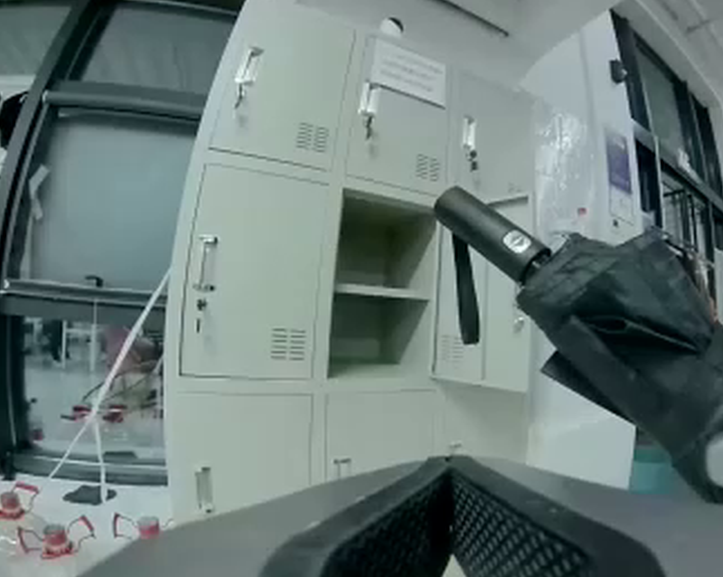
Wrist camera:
**Please tell me the depth of the surface at x=504, y=101 as seen from the camera.**
90.8 cm

**Find the difference in distance from the camera, the surface at x=580, y=289 versus the surface at x=404, y=551.**
6.2 cm

**Distance from the surface at x=213, y=372 to the umbrella at x=639, y=334?**
68.0 cm

**Is the umbrella at x=639, y=334 nearer than 20 cm to the camera or not? Yes or no?**
yes

**what is distance of the surface at x=327, y=466 to the camera**
69.2 cm

**Range to the surface at x=280, y=341?**
68.4 cm

